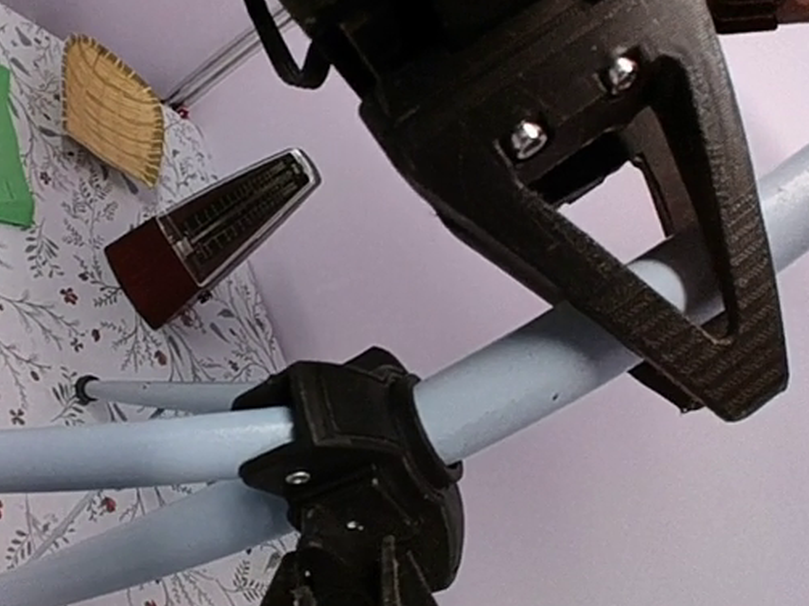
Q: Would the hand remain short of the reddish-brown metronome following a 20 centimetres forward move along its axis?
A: yes
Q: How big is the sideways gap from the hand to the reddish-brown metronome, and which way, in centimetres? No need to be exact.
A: left: 12
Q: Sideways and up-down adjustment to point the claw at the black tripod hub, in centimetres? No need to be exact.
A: right: 0, up: 2
